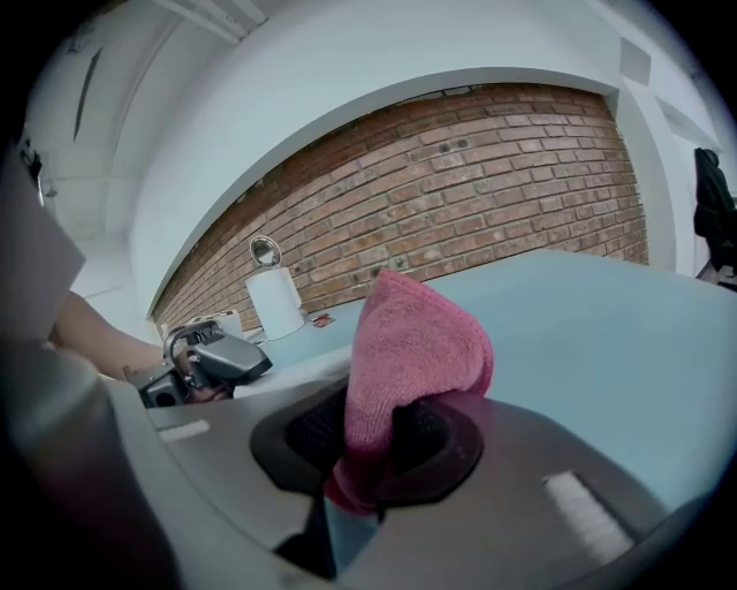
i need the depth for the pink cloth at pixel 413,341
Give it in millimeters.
88

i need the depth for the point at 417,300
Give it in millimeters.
97

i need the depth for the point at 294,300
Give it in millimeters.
591

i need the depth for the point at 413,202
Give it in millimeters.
562

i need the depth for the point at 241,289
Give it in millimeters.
863

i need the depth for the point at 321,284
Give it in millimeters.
719

